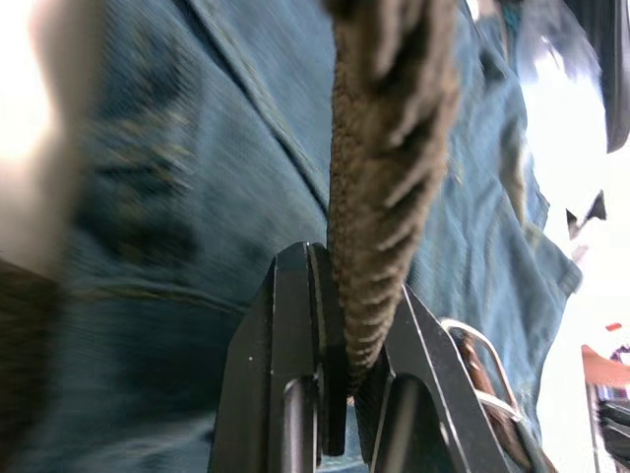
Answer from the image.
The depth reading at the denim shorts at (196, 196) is 9 centimeters.
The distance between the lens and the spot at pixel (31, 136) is 8 centimeters.
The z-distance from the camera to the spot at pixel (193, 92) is 9 centimeters.
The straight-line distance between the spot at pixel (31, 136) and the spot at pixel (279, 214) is 6 centimeters.
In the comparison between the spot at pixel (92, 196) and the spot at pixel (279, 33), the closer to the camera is the spot at pixel (92, 196).
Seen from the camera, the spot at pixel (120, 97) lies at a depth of 8 centimeters.
